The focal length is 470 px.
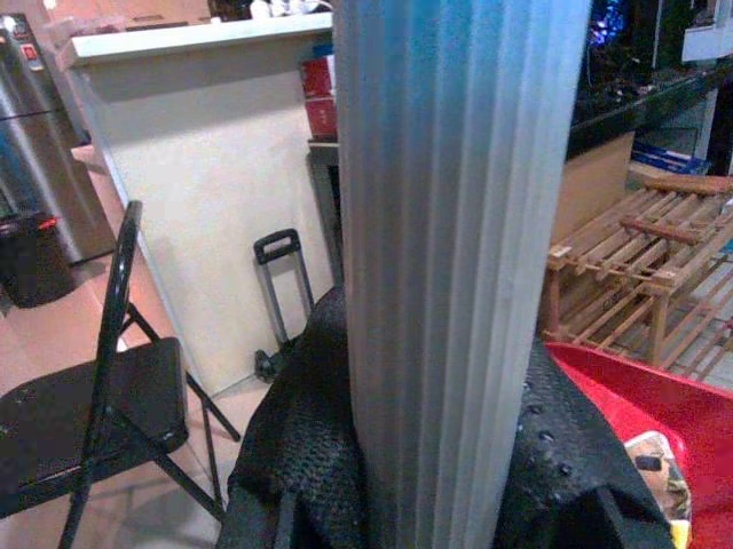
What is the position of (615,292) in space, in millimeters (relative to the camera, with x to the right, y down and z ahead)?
(577, 50, 1101)

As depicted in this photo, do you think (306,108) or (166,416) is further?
(306,108)

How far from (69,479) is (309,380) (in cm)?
88.2

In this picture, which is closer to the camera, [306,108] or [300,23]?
[300,23]

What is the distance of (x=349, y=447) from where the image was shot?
0.189 ft

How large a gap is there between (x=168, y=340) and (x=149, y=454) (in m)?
0.35

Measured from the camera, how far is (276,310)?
4.745 feet

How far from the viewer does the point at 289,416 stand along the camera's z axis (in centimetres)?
6.1

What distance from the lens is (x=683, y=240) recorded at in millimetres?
894

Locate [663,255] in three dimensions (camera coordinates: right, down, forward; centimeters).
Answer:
(57.4, -3.1, 91.3)

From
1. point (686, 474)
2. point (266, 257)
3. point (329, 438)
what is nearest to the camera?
point (329, 438)

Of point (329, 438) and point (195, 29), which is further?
point (195, 29)

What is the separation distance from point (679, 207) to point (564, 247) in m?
0.33

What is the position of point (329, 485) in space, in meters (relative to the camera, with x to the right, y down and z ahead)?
(-0.005, 0.025, 0.055)

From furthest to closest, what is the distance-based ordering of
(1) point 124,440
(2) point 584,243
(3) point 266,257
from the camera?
(3) point 266,257, (2) point 584,243, (1) point 124,440

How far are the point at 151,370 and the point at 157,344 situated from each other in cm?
9.8

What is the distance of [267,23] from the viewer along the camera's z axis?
42.97 inches

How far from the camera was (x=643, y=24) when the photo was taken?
1121mm

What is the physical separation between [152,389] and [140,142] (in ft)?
2.04

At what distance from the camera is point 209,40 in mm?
1021

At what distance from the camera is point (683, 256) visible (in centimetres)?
86.7

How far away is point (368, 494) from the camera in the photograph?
60 mm

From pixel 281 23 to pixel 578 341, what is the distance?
996 millimetres
